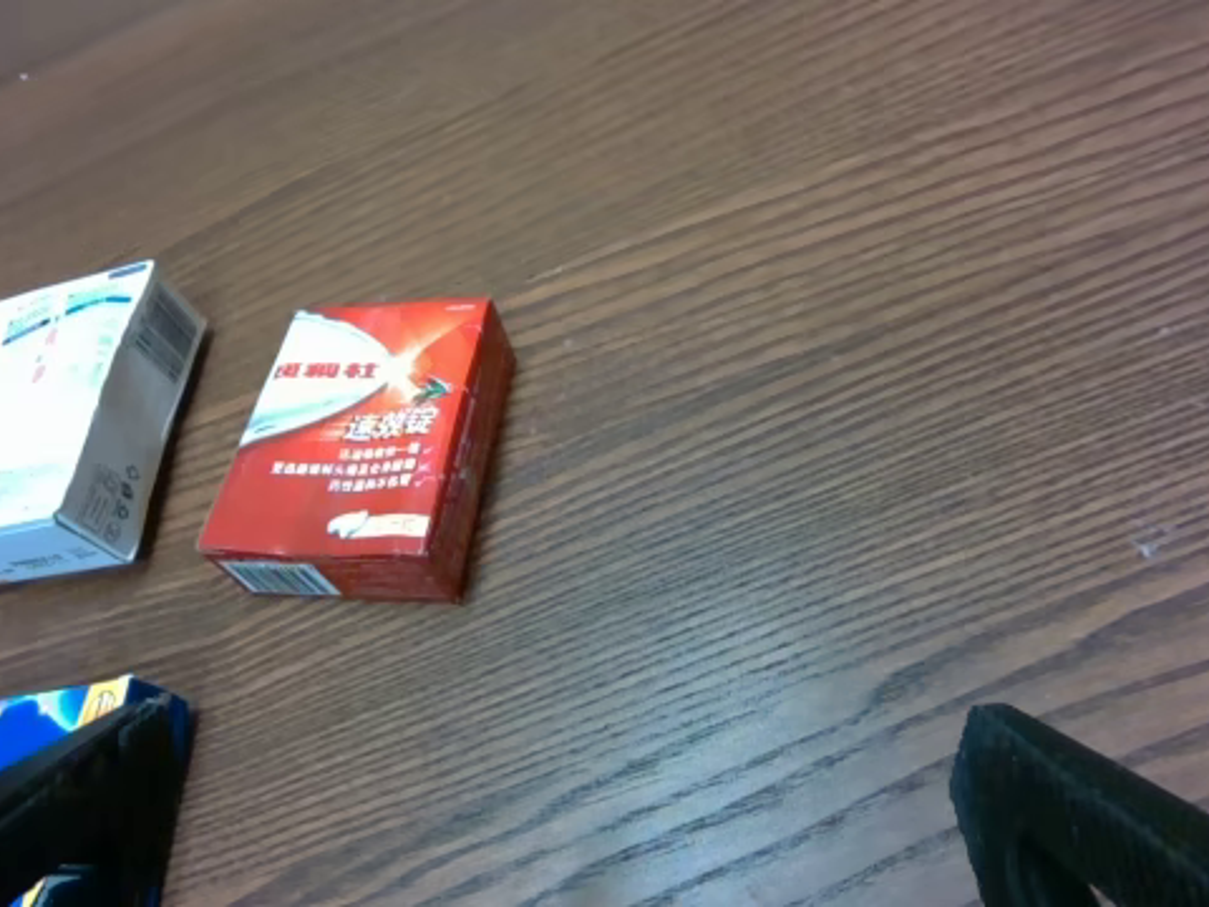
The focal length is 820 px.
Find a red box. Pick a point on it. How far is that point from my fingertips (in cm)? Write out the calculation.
Where the fingertips would meet: at (552, 750), depth ~ 9.5 cm
Red box: at (346, 505), depth ~ 21.8 cm
Forward = object depth - fingertip depth = 21.8 - 9.5 = 12.3 cm
Right of the fingertips ~ -5.5 cm
Down from the fingertips ~ -2.0 cm
Distance = sqrt(forward**2 + right**2 + down**2) = sqrt(12.3**2 + (-5.5)**2 + (-2.0)**2) = 13.6 cm
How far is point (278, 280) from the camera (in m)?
0.33
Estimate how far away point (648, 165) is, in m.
0.30
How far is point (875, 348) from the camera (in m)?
0.23
